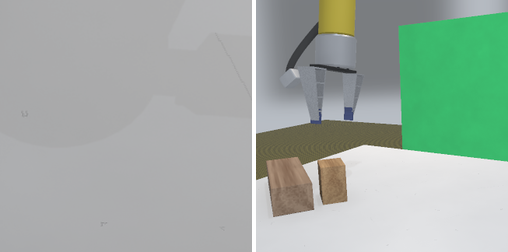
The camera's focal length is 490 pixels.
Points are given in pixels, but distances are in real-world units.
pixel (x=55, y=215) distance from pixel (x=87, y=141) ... 4.6 cm
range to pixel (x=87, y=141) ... 20.2 cm
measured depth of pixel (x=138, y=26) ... 17.4 cm
